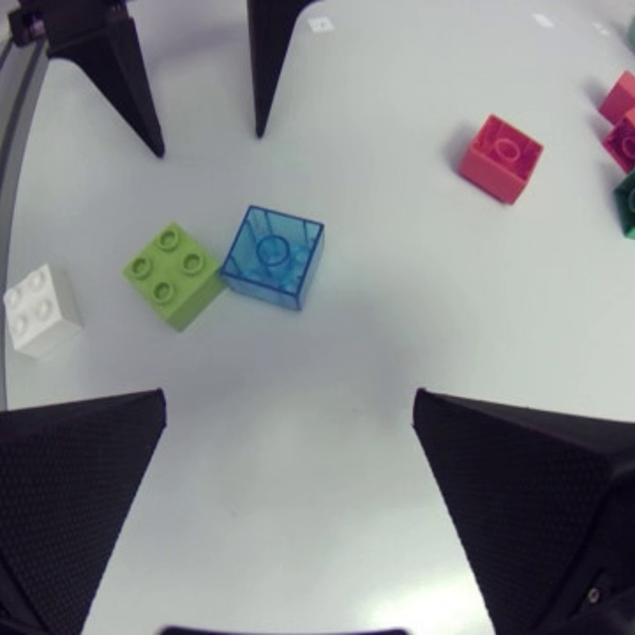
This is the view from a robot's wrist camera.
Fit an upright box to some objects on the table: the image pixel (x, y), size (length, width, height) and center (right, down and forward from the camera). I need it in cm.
- white toy block: [41, 311]; [3.4, 3.1, 2.3]; [-12.8, 0.0, 15.7] cm
- blue transparent toy block: [274, 256]; [3.4, 3.3, 2.5]; [-1.7, -2.2, 15.9] cm
- lime green toy block: [177, 277]; [3.5, 3.1, 2.2]; [-5.7, -1.5, 15.9] cm

